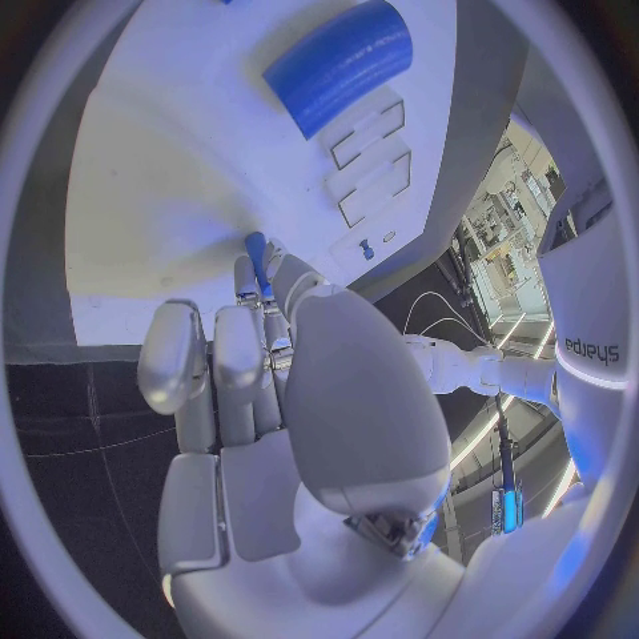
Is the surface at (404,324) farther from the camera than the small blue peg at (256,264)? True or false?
True
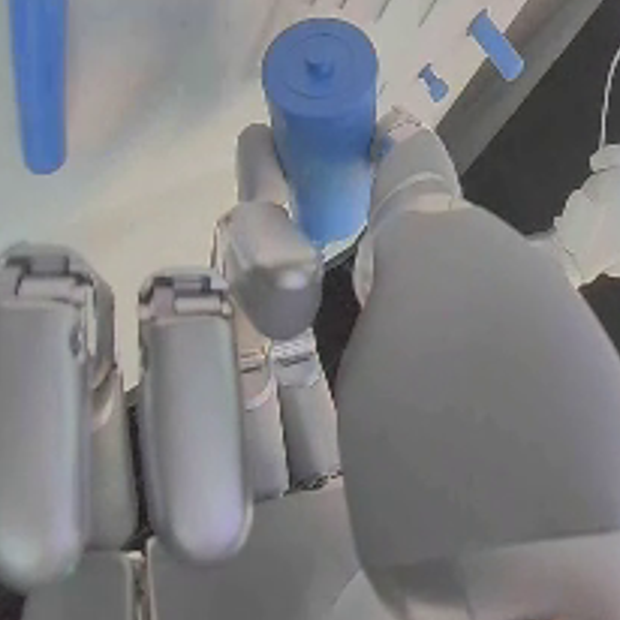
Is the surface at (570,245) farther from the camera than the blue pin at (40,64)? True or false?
True
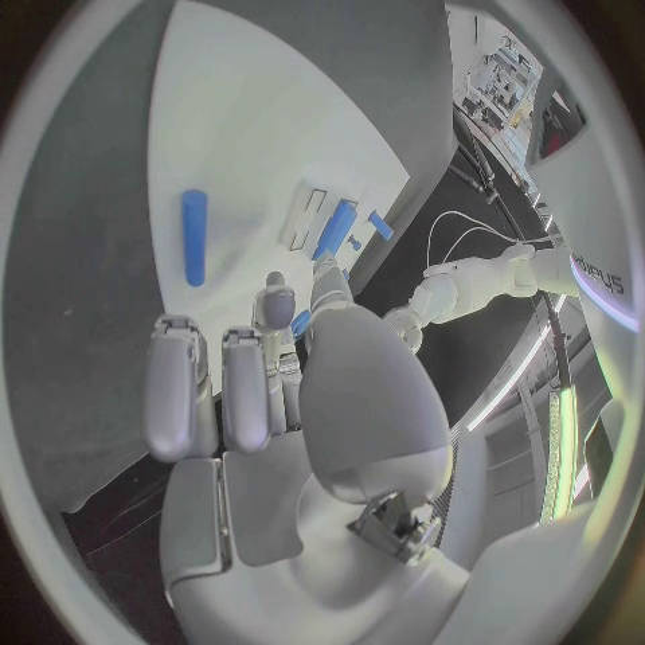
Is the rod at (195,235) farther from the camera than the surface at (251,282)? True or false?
False
